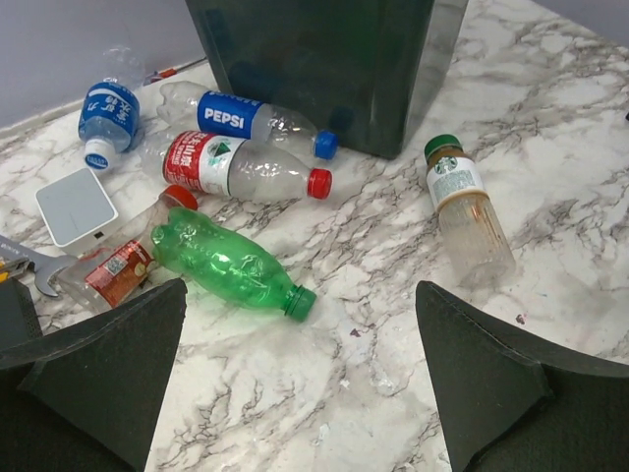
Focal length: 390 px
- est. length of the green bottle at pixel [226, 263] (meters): 0.16
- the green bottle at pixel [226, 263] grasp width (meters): 0.06
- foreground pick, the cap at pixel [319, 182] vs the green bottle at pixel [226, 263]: green bottle
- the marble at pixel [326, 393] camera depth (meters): 0.33
